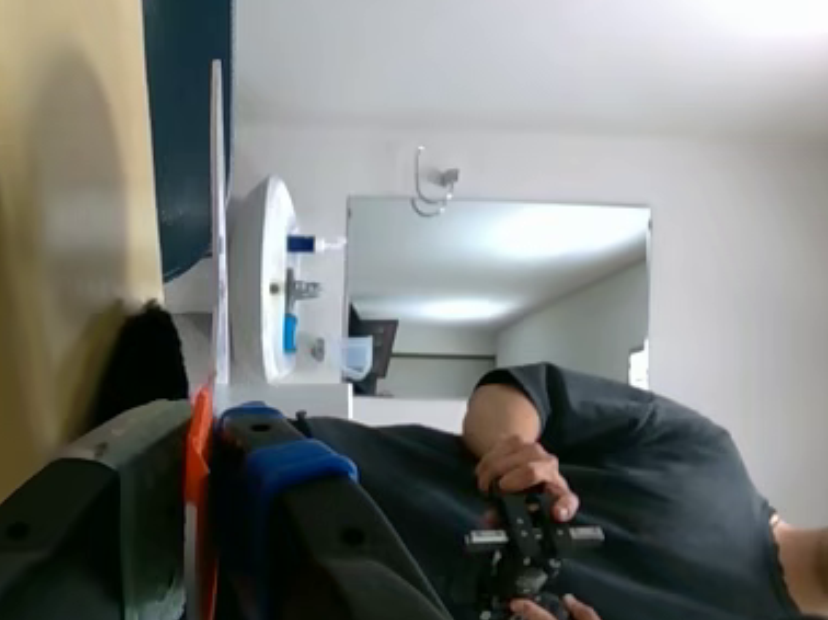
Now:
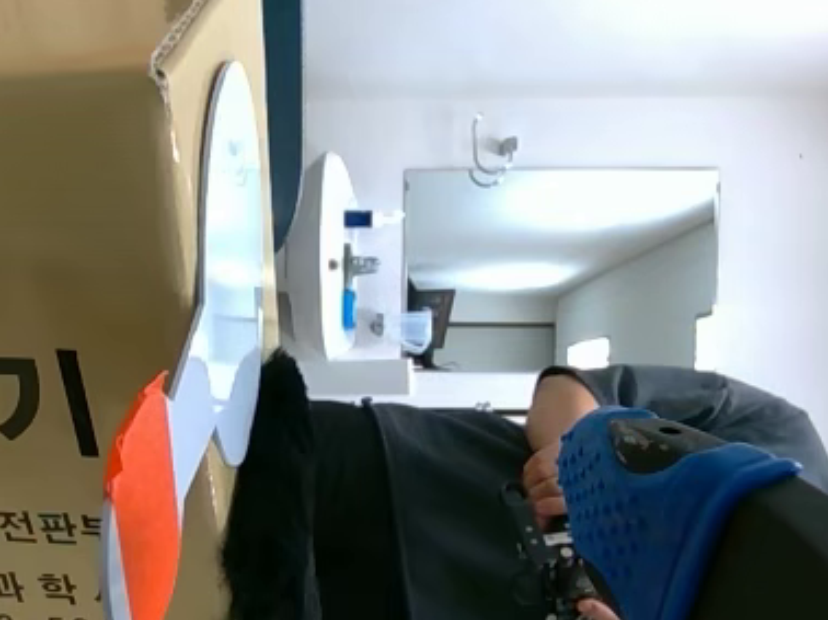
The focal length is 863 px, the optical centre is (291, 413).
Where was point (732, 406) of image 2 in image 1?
[658, 420]
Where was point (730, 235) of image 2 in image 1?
[662, 272]
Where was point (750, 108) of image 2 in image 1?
[680, 150]
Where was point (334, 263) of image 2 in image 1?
[275, 287]
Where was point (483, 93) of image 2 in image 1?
[425, 125]
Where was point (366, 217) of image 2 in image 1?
[309, 243]
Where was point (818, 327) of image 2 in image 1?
[743, 362]
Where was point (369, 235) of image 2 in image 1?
[311, 260]
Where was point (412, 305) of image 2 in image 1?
[354, 332]
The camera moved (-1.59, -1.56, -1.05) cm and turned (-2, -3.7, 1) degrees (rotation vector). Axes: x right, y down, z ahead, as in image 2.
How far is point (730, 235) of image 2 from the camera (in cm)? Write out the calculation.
Match in image 1: (662, 272)
Lens distortion: small
With the camera's turn undone = (662, 272) rotated by (2, 3.7, -1) degrees = (730, 229)
Disparity in y = 229 - 235 = -6 px, too small to triangulate
Depth by eye ≈ 245.9 cm
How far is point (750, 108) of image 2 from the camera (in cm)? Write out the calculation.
Match in image 1: (680, 150)
Lens distortion: small
With the camera's turn undone = (680, 150) rotated by (2, 3.7, -1) degrees = (749, 100)
Disparity in y = 100 - 108 = -8 px, too small to triangulate
Depth by eye ≈ 244.9 cm
